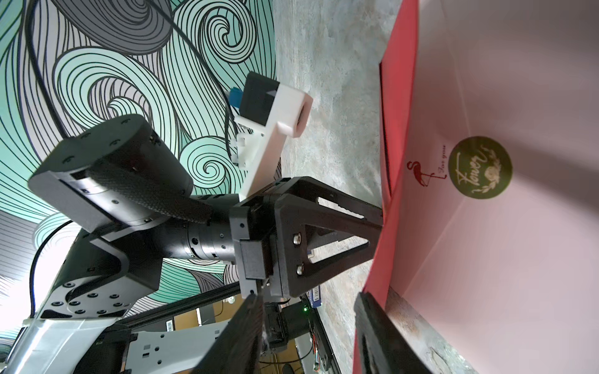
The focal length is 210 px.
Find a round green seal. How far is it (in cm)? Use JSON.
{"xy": [479, 166], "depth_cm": 10.7}
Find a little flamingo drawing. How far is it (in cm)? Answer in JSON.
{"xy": [412, 165], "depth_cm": 14.7}
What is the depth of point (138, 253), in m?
0.19
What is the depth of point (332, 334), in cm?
38.4
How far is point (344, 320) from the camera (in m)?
0.32
